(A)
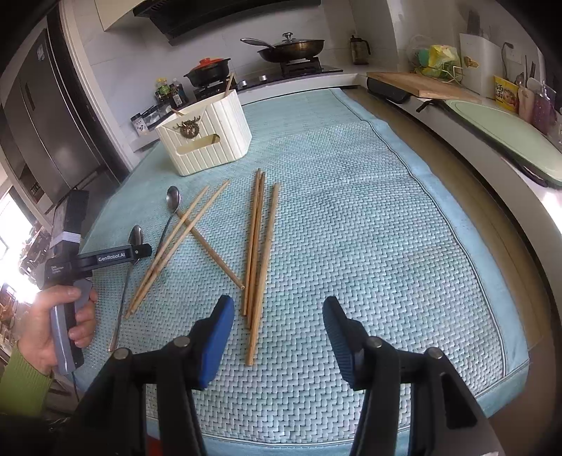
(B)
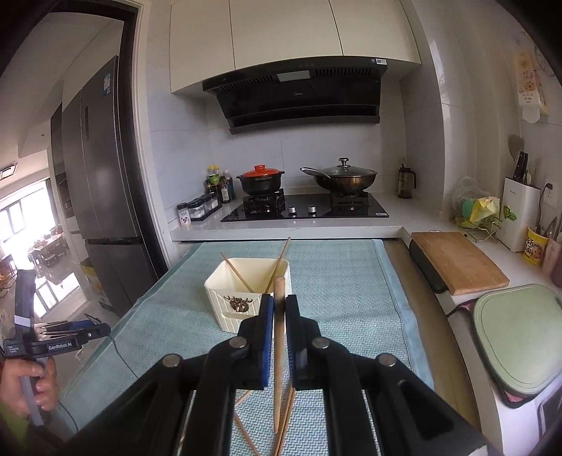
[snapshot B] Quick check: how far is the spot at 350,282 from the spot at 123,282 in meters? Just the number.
1.413

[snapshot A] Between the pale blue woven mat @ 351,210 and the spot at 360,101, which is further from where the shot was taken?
spot at 360,101

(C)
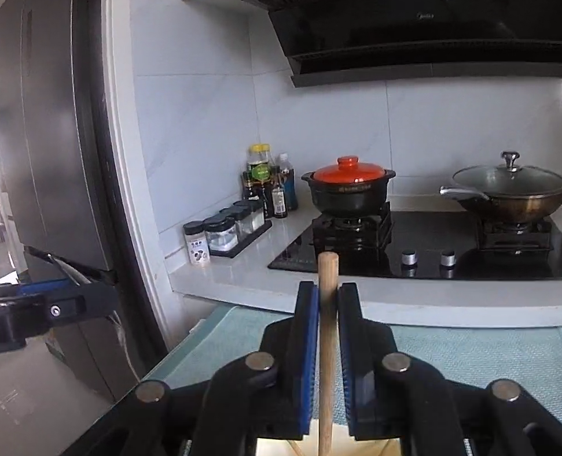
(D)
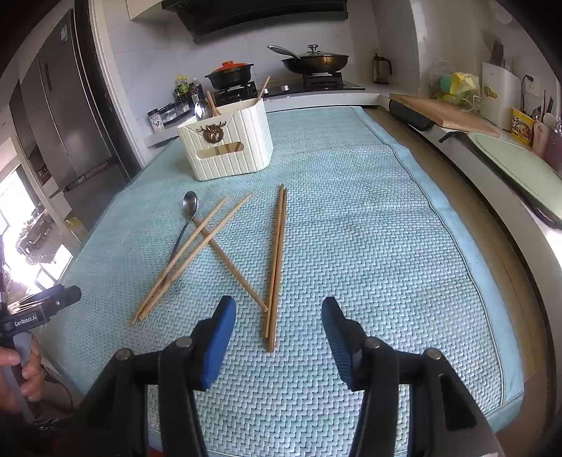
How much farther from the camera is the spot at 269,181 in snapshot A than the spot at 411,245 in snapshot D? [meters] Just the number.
0.098

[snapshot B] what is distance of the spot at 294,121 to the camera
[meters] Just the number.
1.084

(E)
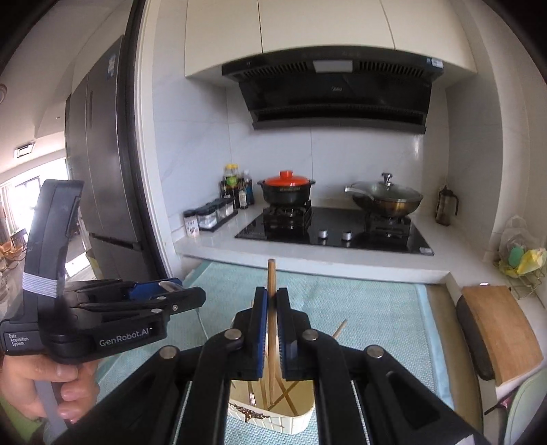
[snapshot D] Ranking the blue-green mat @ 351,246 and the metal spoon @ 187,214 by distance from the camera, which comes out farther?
metal spoon

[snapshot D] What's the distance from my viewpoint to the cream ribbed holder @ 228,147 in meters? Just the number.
0.361

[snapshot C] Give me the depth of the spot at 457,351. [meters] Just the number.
0.548

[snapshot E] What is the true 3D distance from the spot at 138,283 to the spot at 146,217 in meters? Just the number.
0.683

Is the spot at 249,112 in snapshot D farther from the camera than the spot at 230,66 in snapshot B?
no

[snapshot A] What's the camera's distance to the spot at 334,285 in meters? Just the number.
0.185

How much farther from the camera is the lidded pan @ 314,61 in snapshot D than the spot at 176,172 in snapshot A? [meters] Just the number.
0.217

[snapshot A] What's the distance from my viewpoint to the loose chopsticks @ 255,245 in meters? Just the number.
0.231

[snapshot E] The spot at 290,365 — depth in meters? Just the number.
0.068

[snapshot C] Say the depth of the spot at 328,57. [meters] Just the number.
0.988

